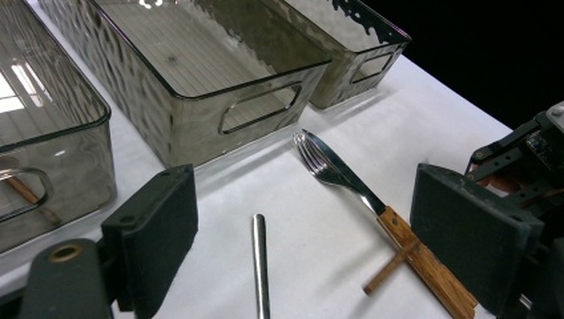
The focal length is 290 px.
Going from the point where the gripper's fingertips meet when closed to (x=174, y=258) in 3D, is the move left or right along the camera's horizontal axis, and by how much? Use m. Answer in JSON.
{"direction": "left", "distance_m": 0.040}

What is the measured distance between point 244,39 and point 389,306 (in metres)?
0.299

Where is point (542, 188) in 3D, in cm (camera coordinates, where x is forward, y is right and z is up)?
(23.0, 20.9, -2.3)

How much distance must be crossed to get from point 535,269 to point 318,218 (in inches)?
7.07

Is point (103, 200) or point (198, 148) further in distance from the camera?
point (198, 148)

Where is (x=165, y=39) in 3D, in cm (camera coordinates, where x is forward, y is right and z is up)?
(32.3, -13.1, 13.6)

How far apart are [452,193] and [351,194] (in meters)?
0.191

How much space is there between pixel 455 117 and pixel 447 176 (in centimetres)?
42.4

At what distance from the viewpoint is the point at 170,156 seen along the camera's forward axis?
0.668 feet

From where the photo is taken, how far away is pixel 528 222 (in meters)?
0.062

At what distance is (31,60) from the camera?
22.3cm

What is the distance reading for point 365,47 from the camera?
1.368 ft

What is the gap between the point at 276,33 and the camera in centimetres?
29.0

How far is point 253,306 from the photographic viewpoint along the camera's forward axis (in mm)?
178

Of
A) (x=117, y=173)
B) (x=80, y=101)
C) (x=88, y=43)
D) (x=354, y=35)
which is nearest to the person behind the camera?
(x=80, y=101)

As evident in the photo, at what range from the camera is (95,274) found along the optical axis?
0.176 ft

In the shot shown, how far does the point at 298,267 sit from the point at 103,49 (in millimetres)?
216

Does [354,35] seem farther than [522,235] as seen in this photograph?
Yes

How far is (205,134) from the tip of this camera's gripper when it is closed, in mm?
111

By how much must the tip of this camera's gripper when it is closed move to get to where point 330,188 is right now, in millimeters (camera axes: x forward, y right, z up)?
(150, 35, -18)

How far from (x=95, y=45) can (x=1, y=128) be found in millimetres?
86

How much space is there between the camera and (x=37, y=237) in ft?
0.534

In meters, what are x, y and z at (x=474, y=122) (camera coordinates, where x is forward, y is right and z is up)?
(0.449, 0.301, 0.058)

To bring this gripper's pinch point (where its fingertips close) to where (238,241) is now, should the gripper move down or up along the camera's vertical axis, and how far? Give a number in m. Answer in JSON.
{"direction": "down", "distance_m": 0.050}

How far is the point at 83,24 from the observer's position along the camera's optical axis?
222 mm

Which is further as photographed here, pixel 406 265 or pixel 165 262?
pixel 406 265

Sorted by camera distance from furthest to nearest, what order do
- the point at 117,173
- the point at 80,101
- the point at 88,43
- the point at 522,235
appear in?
the point at 88,43 > the point at 117,173 > the point at 80,101 > the point at 522,235
